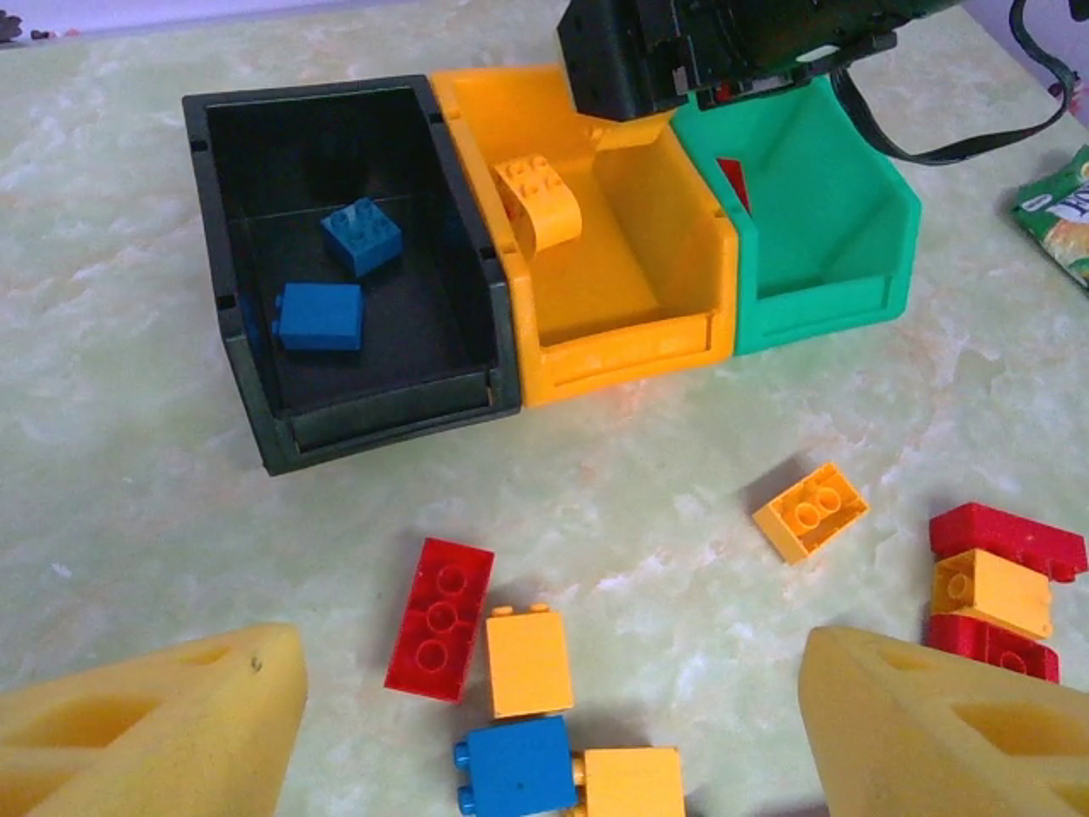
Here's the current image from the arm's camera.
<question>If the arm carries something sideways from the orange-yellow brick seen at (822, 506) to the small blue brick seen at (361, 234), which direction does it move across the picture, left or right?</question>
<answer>Left.</answer>
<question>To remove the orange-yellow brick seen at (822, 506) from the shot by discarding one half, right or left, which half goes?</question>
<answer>Right.</answer>
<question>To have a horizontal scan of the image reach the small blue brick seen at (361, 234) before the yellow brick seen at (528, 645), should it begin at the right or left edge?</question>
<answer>Left.</answer>
